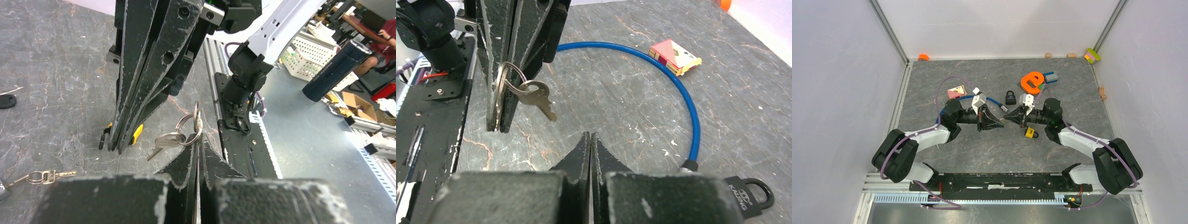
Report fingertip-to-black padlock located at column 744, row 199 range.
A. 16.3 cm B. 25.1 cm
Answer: B.
